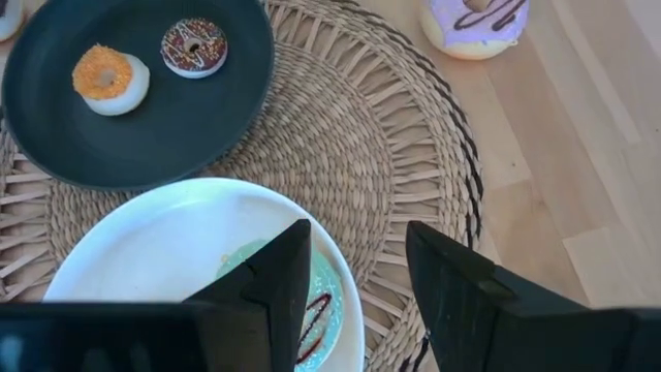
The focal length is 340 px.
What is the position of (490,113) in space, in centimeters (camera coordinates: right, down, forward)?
(12.7, -5.6, 26.4)

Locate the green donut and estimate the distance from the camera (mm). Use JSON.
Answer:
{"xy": [322, 302], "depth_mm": 193}

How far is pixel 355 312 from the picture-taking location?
19.7 cm

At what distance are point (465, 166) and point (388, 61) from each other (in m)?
0.105

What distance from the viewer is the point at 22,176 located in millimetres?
253

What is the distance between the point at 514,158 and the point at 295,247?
23.0 centimetres

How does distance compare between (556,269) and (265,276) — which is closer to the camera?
(265,276)

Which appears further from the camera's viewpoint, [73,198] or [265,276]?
[73,198]

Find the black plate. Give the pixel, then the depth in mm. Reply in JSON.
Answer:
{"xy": [134, 145], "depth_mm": 247}

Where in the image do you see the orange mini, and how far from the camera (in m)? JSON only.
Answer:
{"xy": [103, 74], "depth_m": 0.236}

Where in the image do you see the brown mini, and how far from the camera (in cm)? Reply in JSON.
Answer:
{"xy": [193, 47], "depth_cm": 25.3}

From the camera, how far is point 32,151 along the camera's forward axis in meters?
0.223

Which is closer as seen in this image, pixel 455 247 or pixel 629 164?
pixel 455 247

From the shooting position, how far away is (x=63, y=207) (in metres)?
0.245

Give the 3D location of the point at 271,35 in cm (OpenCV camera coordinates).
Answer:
(-4.2, -10.8, 24.3)

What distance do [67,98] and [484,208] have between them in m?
0.323

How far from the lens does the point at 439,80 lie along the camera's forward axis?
0.269 m

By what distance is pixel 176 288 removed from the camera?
0.224 m

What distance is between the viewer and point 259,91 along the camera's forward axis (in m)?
0.240

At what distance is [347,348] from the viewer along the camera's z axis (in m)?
0.192

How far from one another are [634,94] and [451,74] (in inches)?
5.76
